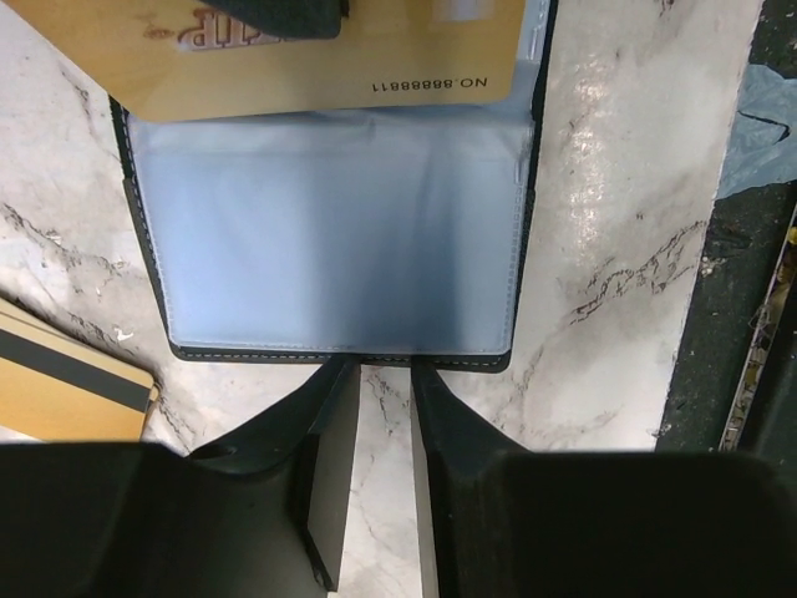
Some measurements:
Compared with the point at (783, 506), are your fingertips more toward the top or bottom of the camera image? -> top
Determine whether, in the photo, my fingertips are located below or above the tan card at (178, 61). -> below
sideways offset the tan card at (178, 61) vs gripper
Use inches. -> left: 1.4 in
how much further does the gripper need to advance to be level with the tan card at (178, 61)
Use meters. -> 0.011 m
